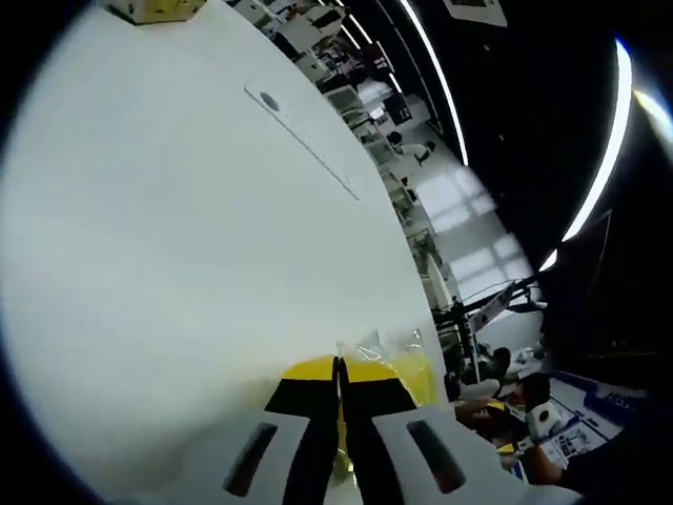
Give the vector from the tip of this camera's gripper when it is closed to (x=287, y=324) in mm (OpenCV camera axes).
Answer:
(-33, -2, 18)

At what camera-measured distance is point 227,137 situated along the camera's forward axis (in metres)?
0.158

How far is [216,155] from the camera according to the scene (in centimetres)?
14.0

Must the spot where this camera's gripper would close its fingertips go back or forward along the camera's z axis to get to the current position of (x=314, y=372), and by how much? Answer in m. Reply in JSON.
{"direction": "back", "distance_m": 0.039}

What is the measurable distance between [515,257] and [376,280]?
16.172 feet

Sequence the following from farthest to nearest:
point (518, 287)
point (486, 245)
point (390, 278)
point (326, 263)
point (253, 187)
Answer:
point (486, 245), point (518, 287), point (390, 278), point (326, 263), point (253, 187)

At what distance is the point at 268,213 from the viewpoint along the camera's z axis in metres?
0.174

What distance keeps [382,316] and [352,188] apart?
26.5cm

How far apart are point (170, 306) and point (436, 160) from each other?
6.228 m

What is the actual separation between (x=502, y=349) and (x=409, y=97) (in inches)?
258.30

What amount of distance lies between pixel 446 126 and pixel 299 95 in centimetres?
613.9

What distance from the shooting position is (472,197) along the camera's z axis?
176.58 inches

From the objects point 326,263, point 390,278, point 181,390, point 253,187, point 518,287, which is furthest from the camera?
point 518,287

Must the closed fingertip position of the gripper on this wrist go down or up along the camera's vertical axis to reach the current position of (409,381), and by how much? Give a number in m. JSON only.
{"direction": "down", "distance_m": 0.097}

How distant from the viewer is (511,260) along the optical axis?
3.683 meters

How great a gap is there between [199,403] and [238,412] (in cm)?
2.2

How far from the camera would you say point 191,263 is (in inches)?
3.86

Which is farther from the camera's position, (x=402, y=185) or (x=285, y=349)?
(x=402, y=185)

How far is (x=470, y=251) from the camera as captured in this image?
13.727 feet

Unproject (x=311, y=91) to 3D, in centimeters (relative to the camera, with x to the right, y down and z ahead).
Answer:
(-9.3, -51.7, 57.2)

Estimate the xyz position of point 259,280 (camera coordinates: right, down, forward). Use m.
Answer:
(-0.053, 0.018, 0.138)

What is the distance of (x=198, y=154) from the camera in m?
0.123

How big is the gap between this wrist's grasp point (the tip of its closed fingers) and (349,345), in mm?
81

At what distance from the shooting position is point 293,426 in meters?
0.048

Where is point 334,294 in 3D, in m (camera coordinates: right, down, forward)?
(-0.006, 0.040, 0.214)

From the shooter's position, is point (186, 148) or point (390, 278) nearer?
point (186, 148)

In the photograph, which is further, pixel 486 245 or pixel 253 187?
pixel 486 245
